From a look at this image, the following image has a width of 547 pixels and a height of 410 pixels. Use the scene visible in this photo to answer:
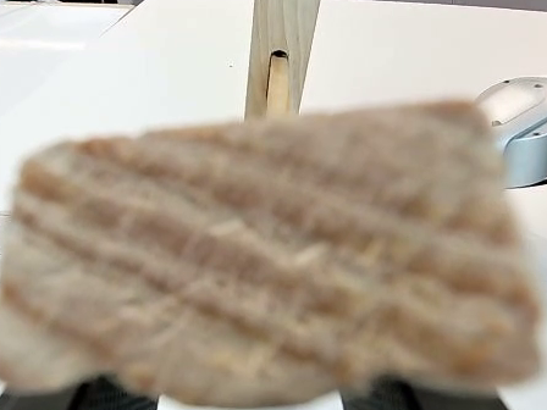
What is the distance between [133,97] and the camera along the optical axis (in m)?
0.49

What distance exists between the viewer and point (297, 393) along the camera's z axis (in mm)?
57

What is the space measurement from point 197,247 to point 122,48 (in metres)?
0.63

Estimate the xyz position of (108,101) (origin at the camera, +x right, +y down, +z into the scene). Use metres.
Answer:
(-0.215, -0.132, 0.488)

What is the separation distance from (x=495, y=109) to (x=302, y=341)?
10.01 inches

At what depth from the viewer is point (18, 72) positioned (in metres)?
0.55

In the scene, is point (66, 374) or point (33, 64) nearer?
point (66, 374)

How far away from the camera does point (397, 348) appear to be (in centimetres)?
6.0

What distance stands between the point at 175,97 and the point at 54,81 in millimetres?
188

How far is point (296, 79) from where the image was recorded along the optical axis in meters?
0.14

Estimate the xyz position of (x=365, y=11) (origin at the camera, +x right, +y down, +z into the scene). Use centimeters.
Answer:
(15.0, -31.7, 68.7)

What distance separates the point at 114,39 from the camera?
2.036ft

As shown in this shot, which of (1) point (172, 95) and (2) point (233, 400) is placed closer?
(2) point (233, 400)

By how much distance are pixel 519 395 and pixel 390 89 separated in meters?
0.38

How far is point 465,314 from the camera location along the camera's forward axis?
0.06m

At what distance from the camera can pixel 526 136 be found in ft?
0.79

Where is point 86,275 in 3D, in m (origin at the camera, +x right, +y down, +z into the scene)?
(-0.030, 0.011, 0.057)

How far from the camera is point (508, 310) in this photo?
0.06m

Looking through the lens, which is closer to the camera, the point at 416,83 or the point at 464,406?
the point at 464,406

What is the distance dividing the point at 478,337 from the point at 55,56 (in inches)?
27.02

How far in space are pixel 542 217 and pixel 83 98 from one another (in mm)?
529
